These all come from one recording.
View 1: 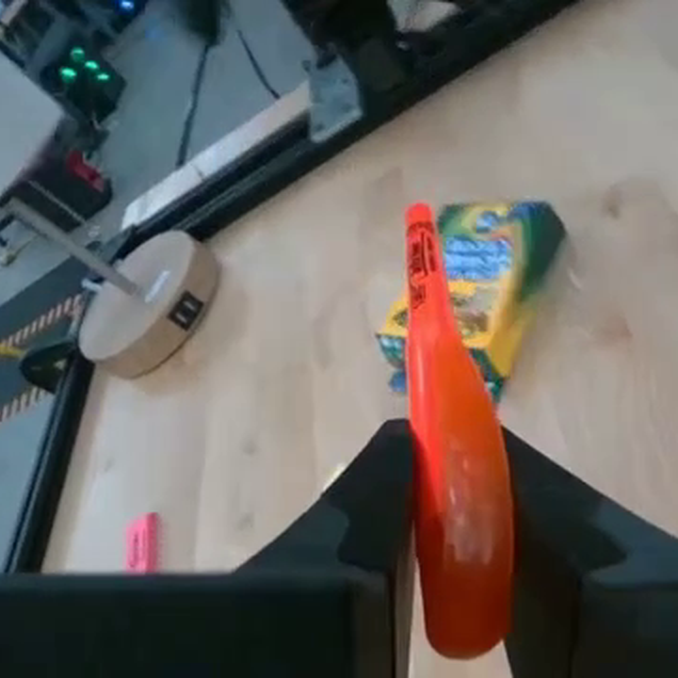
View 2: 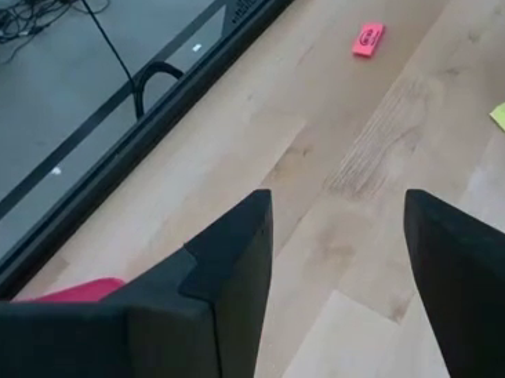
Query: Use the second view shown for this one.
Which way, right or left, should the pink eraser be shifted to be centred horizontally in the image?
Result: left
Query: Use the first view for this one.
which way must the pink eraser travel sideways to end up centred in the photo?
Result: right
